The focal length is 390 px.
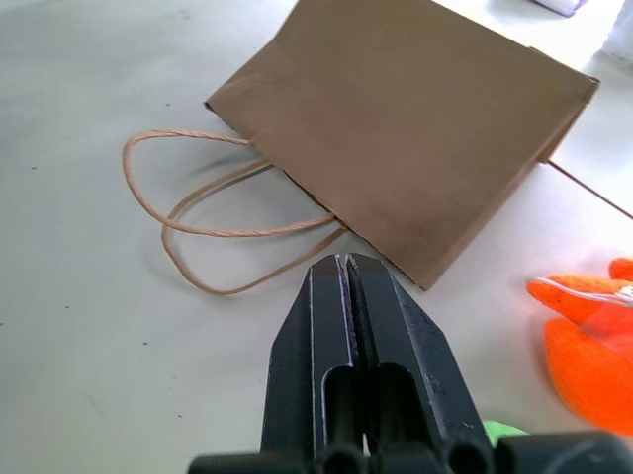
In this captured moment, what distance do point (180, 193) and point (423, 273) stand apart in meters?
0.159

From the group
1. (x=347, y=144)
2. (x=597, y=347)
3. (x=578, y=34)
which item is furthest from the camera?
(x=578, y=34)

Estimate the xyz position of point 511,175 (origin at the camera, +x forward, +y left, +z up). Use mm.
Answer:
(215, -110, 35)

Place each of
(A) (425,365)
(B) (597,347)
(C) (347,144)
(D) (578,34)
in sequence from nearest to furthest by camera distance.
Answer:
1. (A) (425,365)
2. (B) (597,347)
3. (C) (347,144)
4. (D) (578,34)

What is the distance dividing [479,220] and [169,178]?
0.639 feet

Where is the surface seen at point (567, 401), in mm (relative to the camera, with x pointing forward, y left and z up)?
(183, -120, -77)

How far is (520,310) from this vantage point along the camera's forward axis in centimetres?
21.8

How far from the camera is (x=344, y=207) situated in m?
0.230

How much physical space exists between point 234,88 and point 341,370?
0.819ft

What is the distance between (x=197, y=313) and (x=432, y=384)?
17.0cm

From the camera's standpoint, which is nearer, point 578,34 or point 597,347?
point 597,347

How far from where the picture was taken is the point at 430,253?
0.213 meters

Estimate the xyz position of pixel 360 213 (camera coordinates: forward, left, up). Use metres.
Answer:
(0.228, -0.028, 0.014)

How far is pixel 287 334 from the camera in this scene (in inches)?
2.81

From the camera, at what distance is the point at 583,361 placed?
17.9 centimetres

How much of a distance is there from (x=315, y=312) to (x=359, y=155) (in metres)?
0.182

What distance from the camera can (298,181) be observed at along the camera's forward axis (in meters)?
0.241

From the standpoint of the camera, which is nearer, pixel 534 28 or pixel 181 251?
pixel 181 251

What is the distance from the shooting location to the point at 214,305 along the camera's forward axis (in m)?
0.212

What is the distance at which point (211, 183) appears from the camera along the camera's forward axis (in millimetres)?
260

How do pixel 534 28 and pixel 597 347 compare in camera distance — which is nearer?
pixel 597 347

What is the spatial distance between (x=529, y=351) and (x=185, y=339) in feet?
0.597

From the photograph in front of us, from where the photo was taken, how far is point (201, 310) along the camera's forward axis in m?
0.210
